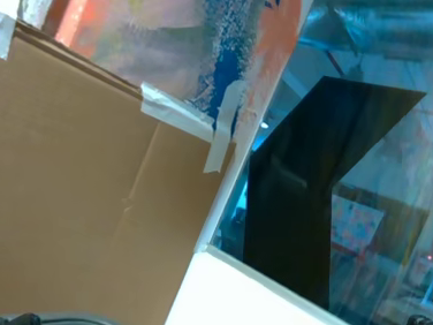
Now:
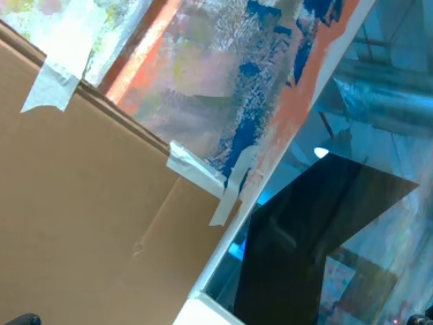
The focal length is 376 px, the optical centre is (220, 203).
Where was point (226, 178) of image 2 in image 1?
[213, 119]
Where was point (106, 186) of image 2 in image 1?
[76, 140]
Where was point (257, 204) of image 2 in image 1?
[255, 145]
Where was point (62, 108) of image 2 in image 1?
[4, 56]
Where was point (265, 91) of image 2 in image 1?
[242, 16]
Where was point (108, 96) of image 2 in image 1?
[57, 38]
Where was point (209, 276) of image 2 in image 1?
[213, 227]
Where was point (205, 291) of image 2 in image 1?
[212, 243]
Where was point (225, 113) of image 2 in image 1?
[198, 46]
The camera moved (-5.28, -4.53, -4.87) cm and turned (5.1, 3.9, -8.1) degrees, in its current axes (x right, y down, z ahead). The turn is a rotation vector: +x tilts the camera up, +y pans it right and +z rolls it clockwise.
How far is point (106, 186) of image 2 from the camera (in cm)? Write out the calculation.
Match in image 1: (76, 140)
Lens distortion: small
Without the rotation = (76, 140) rotated by (-5.1, -3.9, 8.1) degrees = (56, 151)
Disparity in x = 56 - 106 = -50 px
Pixels from centre = 56 - 220 = -164 px
Depth = (focal length * move right - pixels from centre * move ahead) / disparity = (376 * (-5.28) - (-164) * (-4.87)) / (-50) = (-1985.28 - 798.68) / (-50) = -2783.96 / (-50) = 55.7 cm
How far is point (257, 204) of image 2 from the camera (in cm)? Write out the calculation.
Match in image 1: (255, 145)
Lens distortion: small
Without the rotation = (255, 145) rotated by (-5.1, -3.9, 8.1) degrees = (235, 183)
Disparity in x = 235 - 257 = -22 px
Pixels from centre = 235 - 220 = 15 px
Depth = (focal length * move right - pixels from centre * move ahead) / disparity = (376 * (-5.28) - 15 * (-4.87)) / (-22) = (-1985.28 - (-73.05)) / (-22) = -1912.23 / (-22) = 86.9 cm
